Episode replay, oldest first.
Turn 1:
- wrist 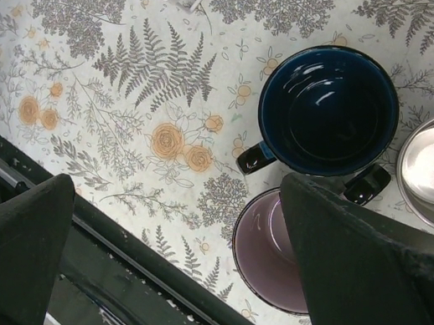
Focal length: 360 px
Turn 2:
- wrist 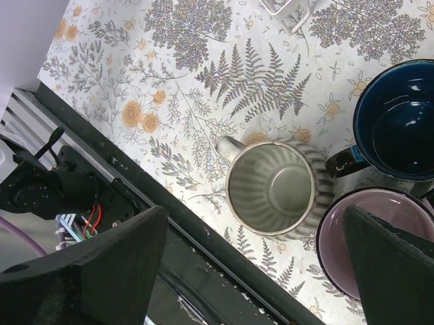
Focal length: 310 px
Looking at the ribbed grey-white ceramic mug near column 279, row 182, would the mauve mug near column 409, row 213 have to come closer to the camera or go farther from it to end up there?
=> farther
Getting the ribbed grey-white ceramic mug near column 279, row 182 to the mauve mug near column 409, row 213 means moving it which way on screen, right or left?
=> right
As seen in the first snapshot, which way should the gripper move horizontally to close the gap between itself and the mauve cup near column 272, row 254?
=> right
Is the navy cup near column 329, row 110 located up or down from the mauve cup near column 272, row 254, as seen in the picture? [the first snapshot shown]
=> up
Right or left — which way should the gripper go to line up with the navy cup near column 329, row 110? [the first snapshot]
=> right
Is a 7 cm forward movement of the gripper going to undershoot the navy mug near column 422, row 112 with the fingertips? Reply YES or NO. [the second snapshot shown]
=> YES
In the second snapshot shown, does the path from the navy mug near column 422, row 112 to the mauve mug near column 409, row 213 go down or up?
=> down
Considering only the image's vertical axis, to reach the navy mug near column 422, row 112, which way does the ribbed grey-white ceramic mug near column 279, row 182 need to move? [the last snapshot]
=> up
